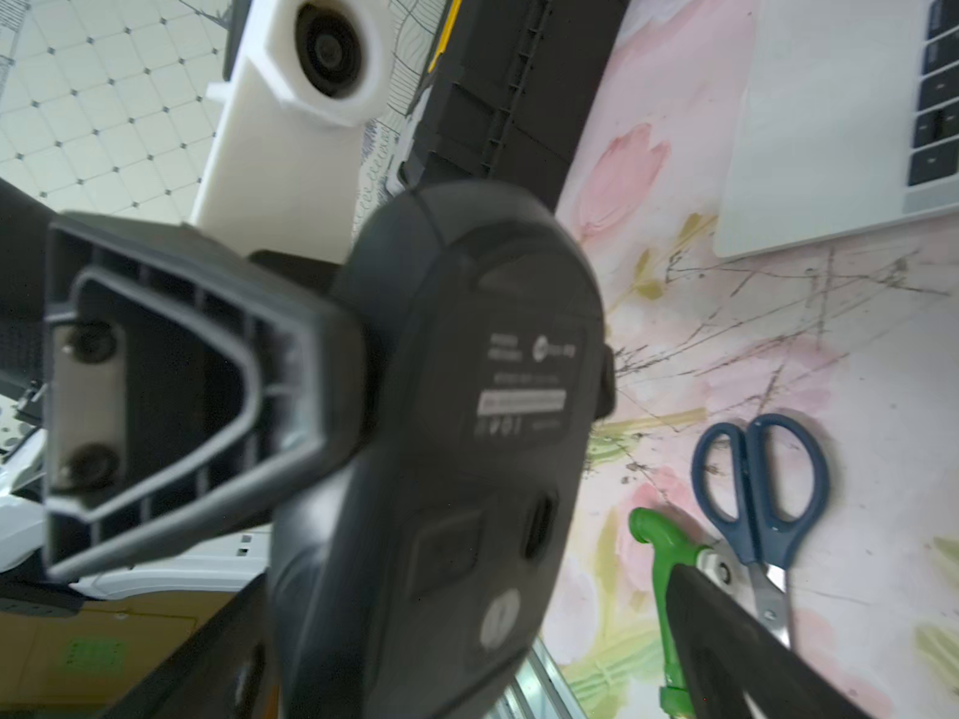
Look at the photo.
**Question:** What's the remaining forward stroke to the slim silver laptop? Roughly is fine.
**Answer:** 173 millimetres in the pointing direction.

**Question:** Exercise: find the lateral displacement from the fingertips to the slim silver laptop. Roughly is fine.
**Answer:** About 215 millimetres right.

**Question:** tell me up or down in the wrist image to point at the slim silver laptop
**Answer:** Shift up, then it points at the slim silver laptop.

